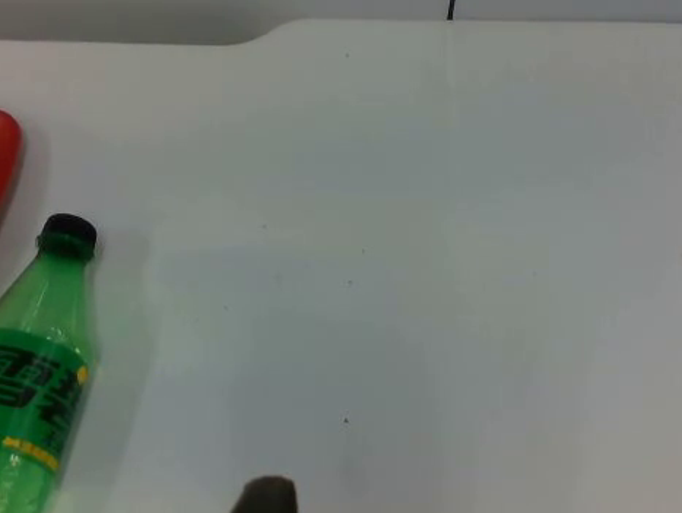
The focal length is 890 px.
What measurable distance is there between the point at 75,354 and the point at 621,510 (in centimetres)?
29.2

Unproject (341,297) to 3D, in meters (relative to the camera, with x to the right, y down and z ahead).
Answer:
(0.000, 0.024, 0.525)

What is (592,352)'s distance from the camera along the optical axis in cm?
50.8

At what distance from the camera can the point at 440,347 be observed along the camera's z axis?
1.664 feet

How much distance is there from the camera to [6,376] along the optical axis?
16.80 inches

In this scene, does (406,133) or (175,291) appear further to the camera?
(406,133)

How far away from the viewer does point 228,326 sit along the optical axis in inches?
20.19

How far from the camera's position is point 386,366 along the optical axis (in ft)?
1.640

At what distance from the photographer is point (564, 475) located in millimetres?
466

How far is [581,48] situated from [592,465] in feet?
1.025

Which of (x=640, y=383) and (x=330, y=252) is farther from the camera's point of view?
(x=330, y=252)

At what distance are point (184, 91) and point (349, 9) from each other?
0.440 feet

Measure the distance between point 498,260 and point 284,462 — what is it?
0.594 feet

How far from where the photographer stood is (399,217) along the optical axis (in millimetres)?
558

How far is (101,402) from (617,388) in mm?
285

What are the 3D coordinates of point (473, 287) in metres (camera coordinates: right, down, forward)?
(0.079, 0.018, 0.531)

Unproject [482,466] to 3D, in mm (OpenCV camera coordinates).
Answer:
(75, 111, 468)

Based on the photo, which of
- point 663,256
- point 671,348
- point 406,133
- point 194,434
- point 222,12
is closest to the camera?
point 194,434

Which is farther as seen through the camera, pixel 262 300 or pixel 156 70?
pixel 156 70

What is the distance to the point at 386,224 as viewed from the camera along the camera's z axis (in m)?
0.555

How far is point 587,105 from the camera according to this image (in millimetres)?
613

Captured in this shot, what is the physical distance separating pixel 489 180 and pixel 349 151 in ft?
0.305

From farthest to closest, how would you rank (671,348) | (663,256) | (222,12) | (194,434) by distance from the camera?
(222,12)
(663,256)
(671,348)
(194,434)
